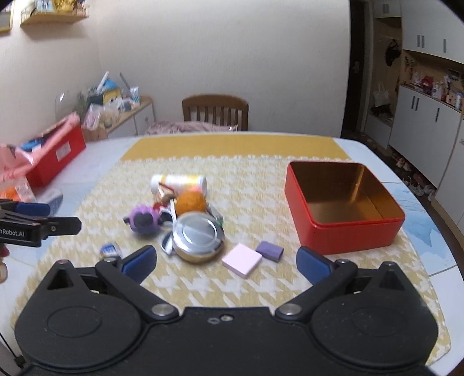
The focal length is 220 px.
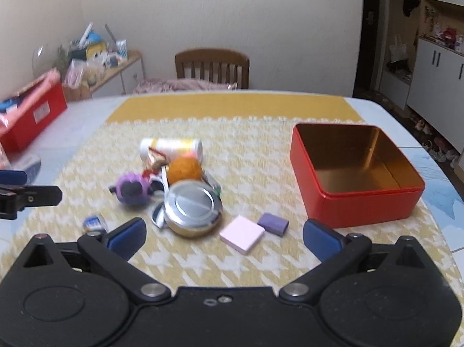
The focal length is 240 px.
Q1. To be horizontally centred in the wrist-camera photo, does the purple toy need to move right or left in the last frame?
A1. right

